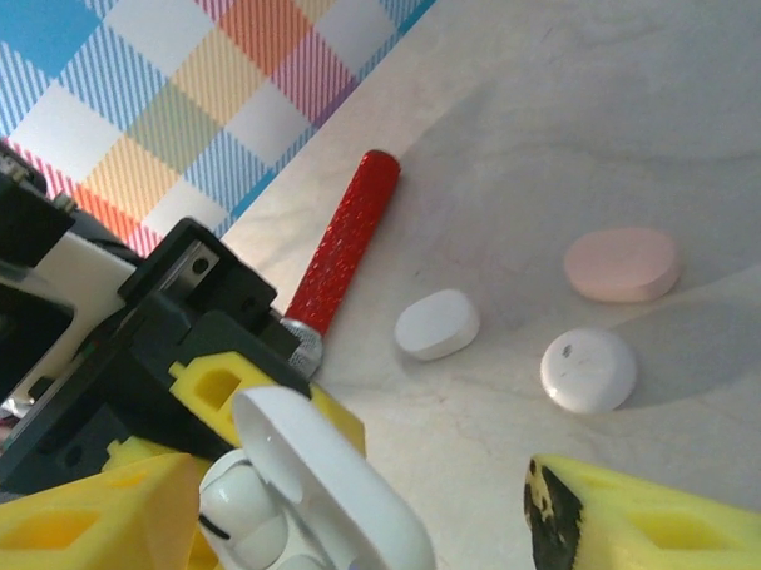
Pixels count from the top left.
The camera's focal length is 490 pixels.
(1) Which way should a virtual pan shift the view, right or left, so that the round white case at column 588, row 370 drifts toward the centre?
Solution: right
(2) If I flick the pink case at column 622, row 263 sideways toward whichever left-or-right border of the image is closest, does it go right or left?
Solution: right
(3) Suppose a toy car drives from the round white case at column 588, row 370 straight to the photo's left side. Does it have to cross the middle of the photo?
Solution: yes
